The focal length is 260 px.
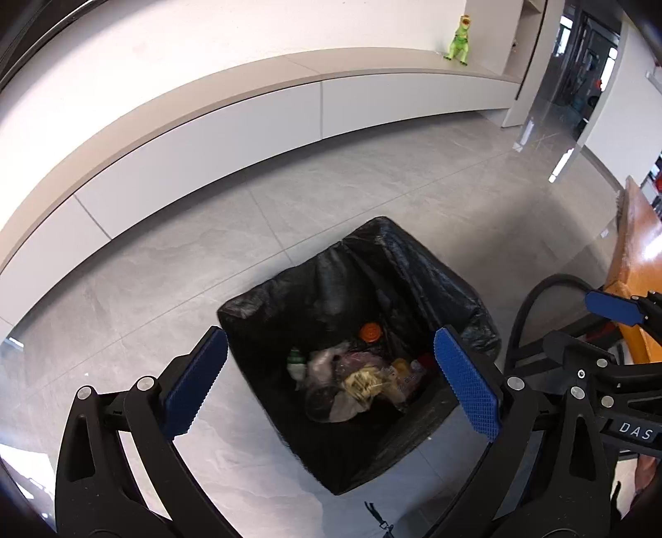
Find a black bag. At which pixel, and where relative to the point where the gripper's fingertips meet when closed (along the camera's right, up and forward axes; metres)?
[414,265], offset (0.139, 0.038, 0.284)

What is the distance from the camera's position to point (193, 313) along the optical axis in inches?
22.34

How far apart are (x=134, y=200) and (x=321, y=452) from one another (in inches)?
25.33

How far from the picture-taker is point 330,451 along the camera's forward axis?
12.54 inches

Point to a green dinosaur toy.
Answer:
(458,42)

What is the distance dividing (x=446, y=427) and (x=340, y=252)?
44.6cm

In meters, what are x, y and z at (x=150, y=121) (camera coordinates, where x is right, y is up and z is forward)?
(-0.414, 0.332, 0.402)

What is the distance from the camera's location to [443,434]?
432mm

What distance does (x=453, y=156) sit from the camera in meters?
0.908

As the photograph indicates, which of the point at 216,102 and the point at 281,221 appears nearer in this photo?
the point at 216,102

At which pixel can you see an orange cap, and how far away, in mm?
[369,332], 520 mm

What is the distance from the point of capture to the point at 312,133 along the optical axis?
0.619 meters

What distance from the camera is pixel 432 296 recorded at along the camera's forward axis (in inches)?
15.96

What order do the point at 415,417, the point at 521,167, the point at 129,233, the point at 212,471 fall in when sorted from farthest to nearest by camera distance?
1. the point at 521,167
2. the point at 129,233
3. the point at 212,471
4. the point at 415,417

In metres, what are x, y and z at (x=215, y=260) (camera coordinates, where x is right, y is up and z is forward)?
(-0.316, 0.019, 0.646)

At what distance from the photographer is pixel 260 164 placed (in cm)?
83.7

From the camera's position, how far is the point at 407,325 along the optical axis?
492mm

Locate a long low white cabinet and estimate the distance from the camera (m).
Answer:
(248, 137), 0.527 m

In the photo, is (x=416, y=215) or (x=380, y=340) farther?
(x=416, y=215)

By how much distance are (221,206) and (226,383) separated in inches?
20.79

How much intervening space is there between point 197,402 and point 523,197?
1179 millimetres
